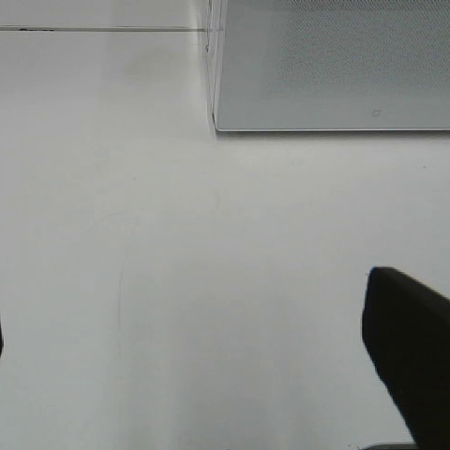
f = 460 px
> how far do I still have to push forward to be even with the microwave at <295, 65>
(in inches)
That'd be 15.6 inches.
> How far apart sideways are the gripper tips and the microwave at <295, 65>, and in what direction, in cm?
Maybe 12.2 centimeters right.
